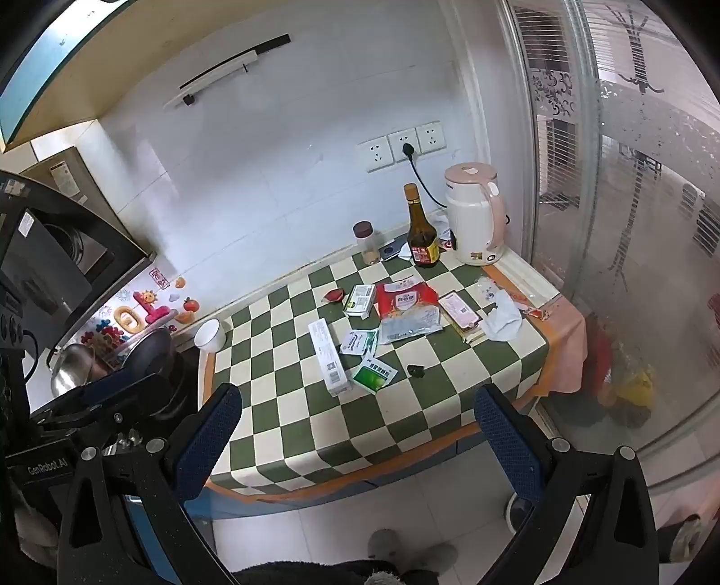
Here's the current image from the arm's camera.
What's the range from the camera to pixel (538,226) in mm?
Approx. 658 mm
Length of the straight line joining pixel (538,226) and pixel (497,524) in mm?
Approx. 1091 mm
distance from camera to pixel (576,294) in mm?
Approx. 601 mm
